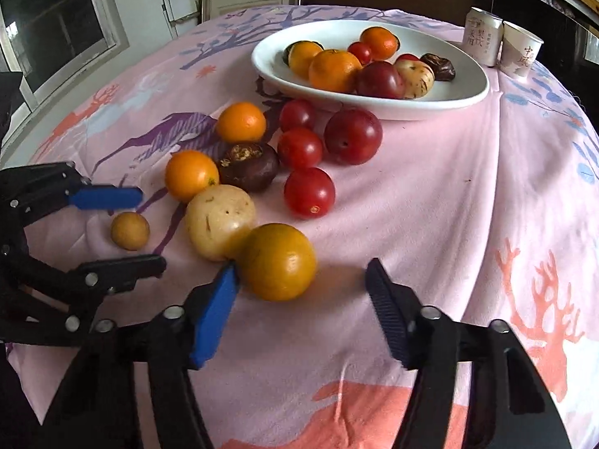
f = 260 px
Query: Would you be wrong to say the plate @ 470,85 is in neither the centre nor the right of the picture?
Result: yes
Query: Working left-to-right across the frame, which of the speckled yellow fruit @ 131,231 and the red tomato @ 310,193 gets handled last, the red tomato @ 310,193 or the speckled yellow fruit @ 131,231?
Result: the red tomato
